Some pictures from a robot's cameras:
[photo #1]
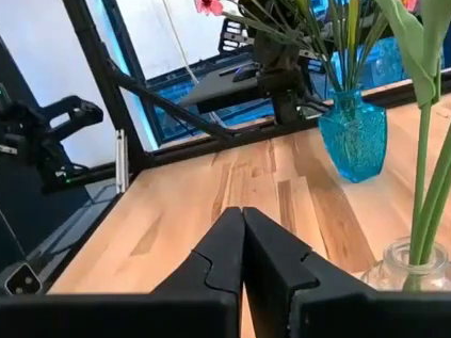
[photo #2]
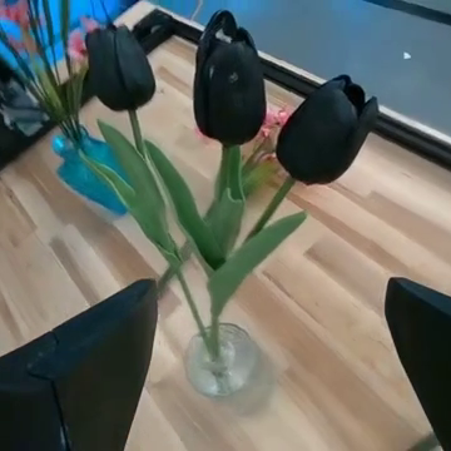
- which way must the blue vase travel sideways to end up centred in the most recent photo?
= right
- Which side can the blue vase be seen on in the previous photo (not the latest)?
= right
